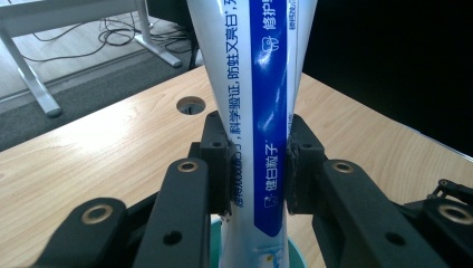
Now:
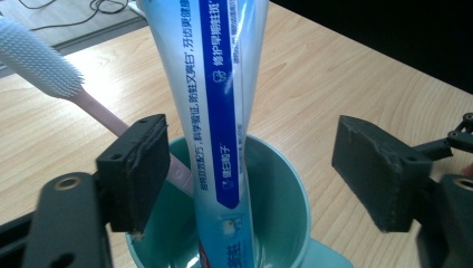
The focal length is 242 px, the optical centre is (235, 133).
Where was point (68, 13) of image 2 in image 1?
[78, 45]
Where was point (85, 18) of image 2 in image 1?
[94, 49]
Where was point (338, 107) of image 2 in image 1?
hidden
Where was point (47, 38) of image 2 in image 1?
[57, 69]
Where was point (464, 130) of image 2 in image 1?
[441, 192]
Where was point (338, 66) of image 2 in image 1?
[333, 122]
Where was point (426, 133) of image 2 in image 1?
[411, 188]
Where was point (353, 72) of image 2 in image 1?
[346, 127]
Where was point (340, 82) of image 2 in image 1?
[335, 138]
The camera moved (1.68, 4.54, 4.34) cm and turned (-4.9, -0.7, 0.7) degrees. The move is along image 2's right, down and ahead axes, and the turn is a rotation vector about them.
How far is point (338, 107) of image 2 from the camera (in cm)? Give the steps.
Same point in image 1: hidden, so can't triangulate
Depth by eye ≈ 31.1 cm
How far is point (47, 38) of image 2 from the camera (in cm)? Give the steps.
Same point in image 1: (57, 69)
Lens distortion: small
Corrected for the turn = (57, 69) rotated by (4.9, 0.7, -0.7) degrees = (56, 49)
Parallax in y = 49 − 38 = 11 px
Pixels from centre = 49 − 133 = -84 px
Depth = (focal length × move down − pixels from centre × move ahead) / parallax = (242 × 4.54 − (-84) × 4.34) / 11 = (1098.68 − (-364.56)) / 11 = 1463.24 / 11 = 133.0 cm
